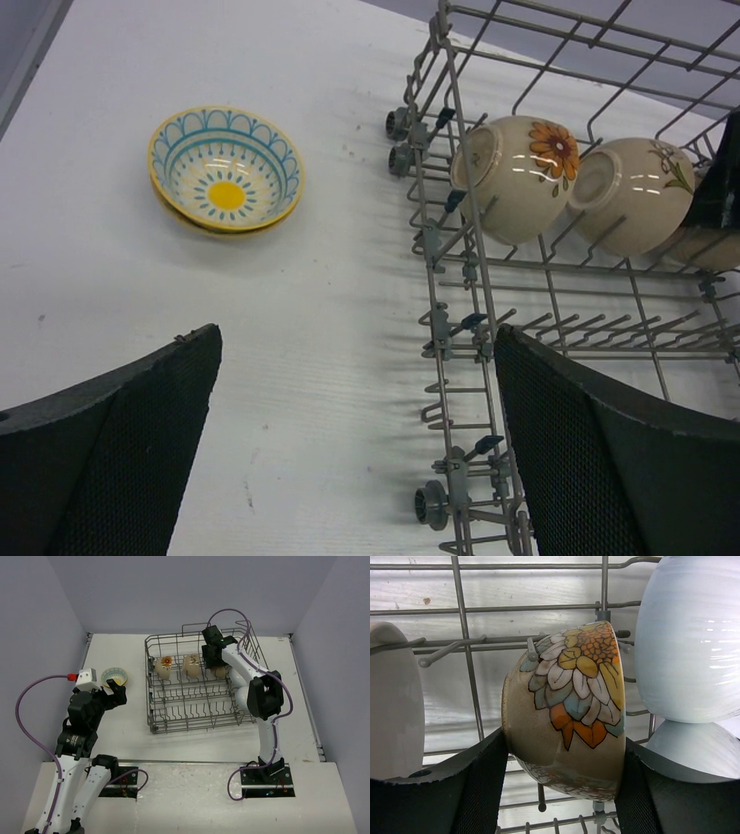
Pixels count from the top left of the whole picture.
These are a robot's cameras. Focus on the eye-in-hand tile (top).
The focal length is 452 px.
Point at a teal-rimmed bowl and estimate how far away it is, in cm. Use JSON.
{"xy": [225, 171], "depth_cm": 40.6}
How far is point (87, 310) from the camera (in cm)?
35.5
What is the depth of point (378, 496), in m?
0.367
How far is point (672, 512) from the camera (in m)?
0.067
